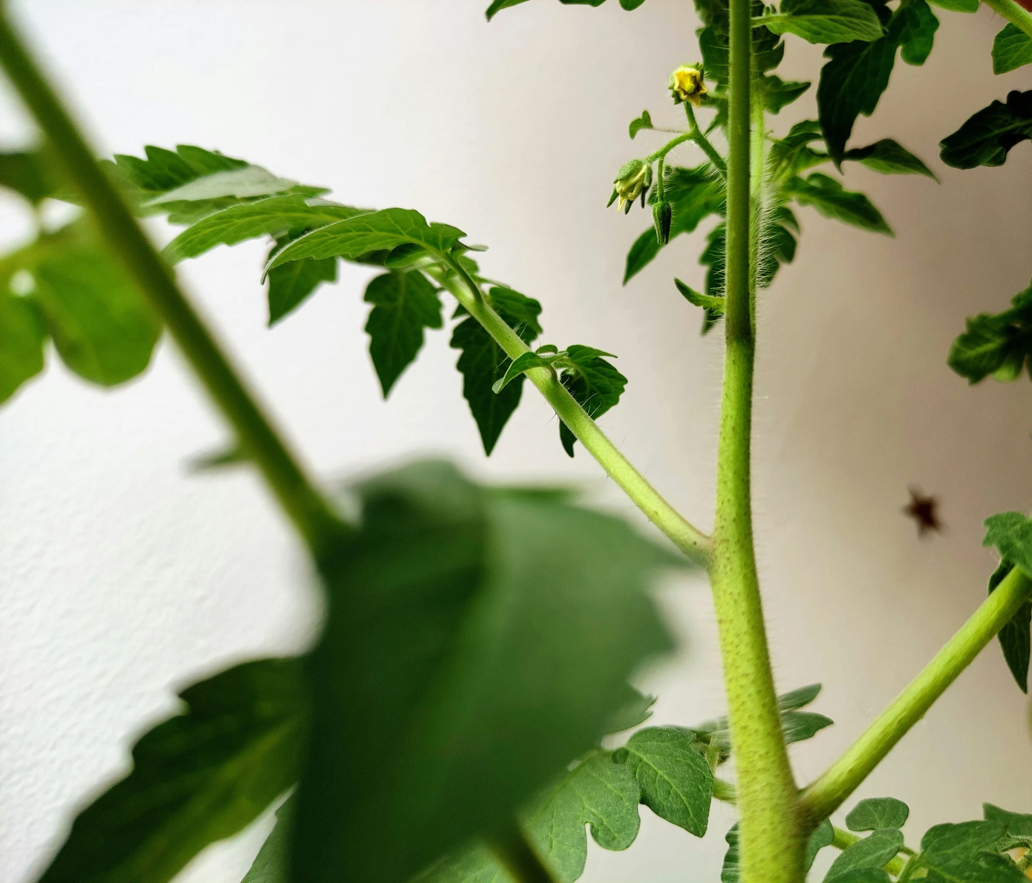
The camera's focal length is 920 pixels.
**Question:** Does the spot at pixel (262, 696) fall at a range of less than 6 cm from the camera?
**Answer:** no

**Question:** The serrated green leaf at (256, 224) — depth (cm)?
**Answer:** around 21.1 cm

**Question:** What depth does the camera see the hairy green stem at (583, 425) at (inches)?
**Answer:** around 8.5 in

